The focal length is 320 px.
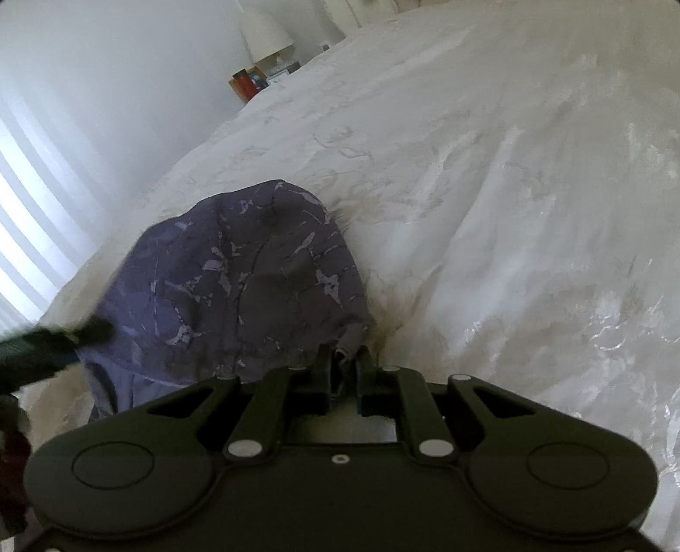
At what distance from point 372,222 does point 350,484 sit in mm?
171

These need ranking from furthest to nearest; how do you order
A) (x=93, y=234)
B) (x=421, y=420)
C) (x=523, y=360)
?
(x=93, y=234) → (x=523, y=360) → (x=421, y=420)

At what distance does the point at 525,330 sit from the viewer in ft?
0.400

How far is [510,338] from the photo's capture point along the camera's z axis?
123 millimetres

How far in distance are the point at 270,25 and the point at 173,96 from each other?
0.505 metres

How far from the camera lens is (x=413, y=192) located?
0.686 ft

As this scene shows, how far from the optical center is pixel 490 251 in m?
0.155

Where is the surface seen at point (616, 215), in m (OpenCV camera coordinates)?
(0.152, -0.035, 0.127)

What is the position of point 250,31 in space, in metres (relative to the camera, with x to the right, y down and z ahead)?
(-0.389, -1.060, 1.059)

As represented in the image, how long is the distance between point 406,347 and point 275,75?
1.359m

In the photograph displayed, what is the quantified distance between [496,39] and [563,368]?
0.503 meters

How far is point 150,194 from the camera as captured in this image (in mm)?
574

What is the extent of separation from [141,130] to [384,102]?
1.171m

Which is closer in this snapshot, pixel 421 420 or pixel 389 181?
pixel 421 420

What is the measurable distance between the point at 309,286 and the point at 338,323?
0.096ft

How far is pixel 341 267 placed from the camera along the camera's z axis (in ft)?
0.537

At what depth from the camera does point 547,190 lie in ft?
0.528

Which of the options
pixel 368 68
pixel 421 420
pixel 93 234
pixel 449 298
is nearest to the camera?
pixel 421 420

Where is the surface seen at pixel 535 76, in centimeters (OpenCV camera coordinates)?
(20.9, -21.7, 25.1)

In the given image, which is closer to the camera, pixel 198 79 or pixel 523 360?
pixel 523 360

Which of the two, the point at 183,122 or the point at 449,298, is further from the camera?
the point at 183,122

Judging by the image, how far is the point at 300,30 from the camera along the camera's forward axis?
3.644ft

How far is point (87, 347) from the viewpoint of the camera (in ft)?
0.593
